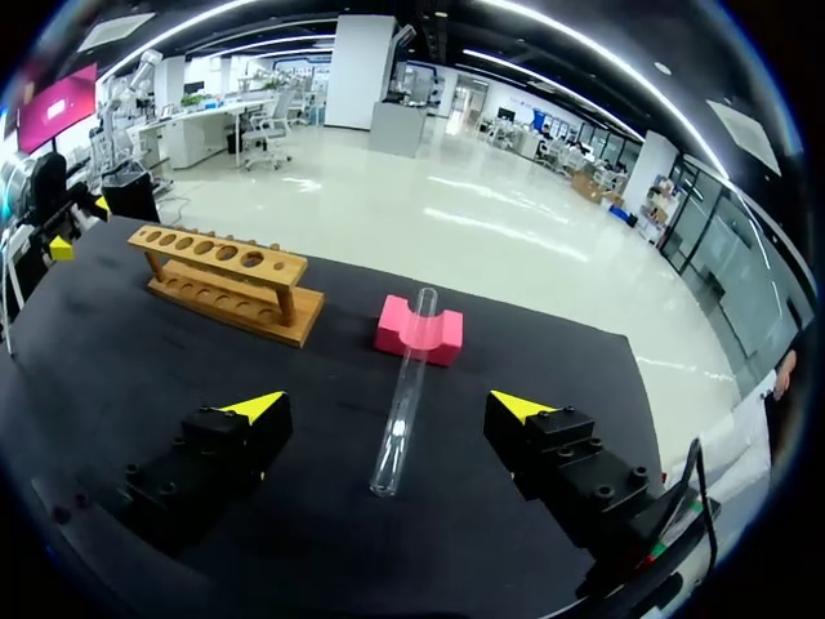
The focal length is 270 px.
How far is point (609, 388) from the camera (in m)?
0.274
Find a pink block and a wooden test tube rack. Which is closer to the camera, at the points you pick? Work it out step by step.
Pink block: pixel (440, 342), depth: about 24.4 cm
Wooden test tube rack: pixel (267, 297), depth: about 27.1 cm
Depths: 24.4 < 27.1
Closer to the camera: pink block
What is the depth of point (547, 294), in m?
1.789
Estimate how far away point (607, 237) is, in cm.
305.0
